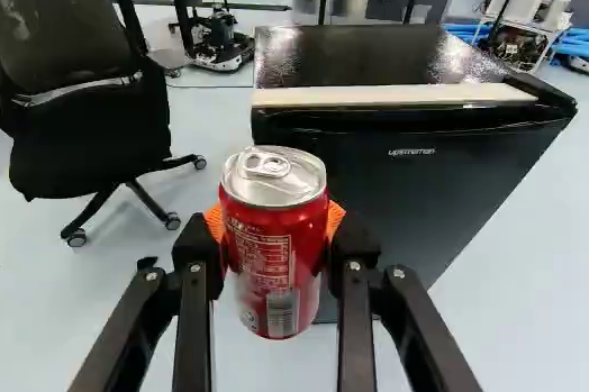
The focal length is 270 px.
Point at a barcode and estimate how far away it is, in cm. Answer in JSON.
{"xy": [281, 302], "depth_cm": 14.2}
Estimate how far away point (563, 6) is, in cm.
202.8
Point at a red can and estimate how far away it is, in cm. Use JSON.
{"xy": [279, 247], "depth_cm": 12.3}
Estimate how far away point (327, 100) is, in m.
0.39
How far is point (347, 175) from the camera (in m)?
0.43
